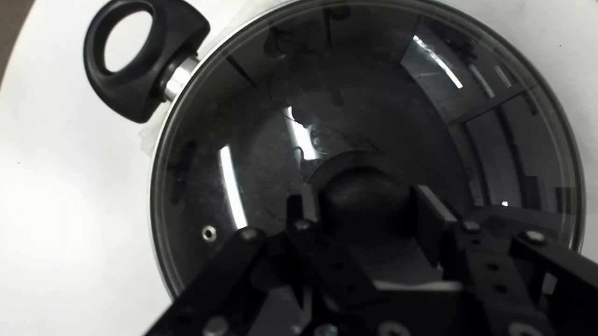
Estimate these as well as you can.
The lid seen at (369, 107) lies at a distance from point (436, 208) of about 9.0cm.
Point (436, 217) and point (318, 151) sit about 8.9cm from each other.
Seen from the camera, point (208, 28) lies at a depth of 22.1cm.
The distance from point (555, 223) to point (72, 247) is 38.7cm.
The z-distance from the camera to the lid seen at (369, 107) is 21.3cm.
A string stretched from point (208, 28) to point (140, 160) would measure 15.5cm.
